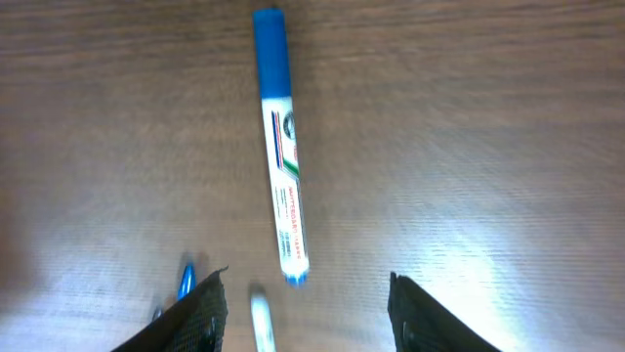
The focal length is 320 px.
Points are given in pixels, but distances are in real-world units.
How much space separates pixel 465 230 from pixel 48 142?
25.2cm

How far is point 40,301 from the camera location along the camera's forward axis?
0.725 feet

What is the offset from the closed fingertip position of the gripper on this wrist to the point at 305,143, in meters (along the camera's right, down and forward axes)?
(-0.002, -0.052, 0.081)

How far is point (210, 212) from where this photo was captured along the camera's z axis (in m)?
0.192

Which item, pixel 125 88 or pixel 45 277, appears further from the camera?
pixel 45 277

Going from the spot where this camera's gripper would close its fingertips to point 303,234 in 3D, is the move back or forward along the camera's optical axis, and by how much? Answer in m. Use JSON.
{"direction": "forward", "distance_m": 0.082}

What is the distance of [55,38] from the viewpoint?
172mm

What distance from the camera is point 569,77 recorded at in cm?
15.6

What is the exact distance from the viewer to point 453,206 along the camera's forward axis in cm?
17.8

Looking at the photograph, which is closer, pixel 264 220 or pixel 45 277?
pixel 264 220

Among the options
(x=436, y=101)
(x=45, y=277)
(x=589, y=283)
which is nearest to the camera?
(x=436, y=101)

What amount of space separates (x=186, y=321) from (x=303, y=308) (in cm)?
15.1

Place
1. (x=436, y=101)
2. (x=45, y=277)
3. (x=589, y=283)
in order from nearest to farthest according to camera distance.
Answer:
(x=436, y=101)
(x=589, y=283)
(x=45, y=277)

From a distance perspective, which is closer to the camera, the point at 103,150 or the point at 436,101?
the point at 436,101

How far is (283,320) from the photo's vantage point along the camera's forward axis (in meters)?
0.208

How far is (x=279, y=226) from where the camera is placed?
0.572 ft

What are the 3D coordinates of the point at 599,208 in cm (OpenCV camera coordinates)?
(15.9, 1.9, 17.2)

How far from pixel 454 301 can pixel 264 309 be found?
0.118 meters

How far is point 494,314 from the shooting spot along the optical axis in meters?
0.195

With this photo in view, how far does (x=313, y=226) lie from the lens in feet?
0.619

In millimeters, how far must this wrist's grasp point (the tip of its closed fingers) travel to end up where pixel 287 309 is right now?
124

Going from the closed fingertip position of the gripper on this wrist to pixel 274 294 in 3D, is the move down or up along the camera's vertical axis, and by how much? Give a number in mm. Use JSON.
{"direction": "down", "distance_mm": 42}

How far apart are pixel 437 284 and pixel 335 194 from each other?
0.277ft

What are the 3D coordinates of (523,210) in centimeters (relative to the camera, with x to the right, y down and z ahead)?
(12.0, 2.0, 17.6)

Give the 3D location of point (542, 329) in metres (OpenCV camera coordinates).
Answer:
(0.144, 0.095, 0.195)

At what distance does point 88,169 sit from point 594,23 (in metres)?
0.281

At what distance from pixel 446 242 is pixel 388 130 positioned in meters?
0.075
